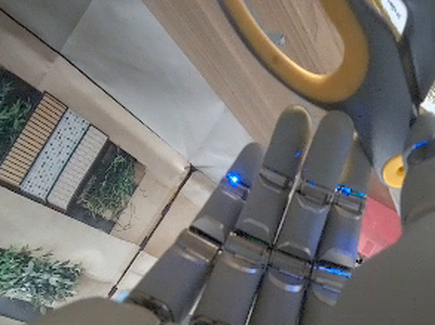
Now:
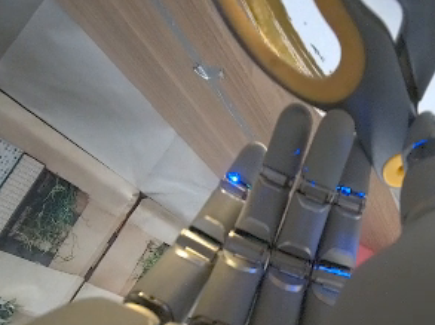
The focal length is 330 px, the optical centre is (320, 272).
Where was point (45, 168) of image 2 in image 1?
[108, 139]
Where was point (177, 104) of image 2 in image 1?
[231, 76]
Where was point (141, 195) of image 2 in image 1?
[192, 168]
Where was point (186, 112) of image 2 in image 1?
[239, 83]
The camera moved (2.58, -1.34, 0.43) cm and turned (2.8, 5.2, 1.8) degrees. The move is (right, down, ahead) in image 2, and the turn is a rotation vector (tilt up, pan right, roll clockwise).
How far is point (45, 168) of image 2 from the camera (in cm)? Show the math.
Same point in image 1: (108, 139)
Lens distortion: small, but non-square pixels can throw off triangulation
Estimated depth ≈ 50.7 cm
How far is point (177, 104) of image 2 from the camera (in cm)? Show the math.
Same point in image 1: (231, 76)
Lens distortion: small, but non-square pixels can throw off triangulation
Estimated depth ≈ 50.5 cm
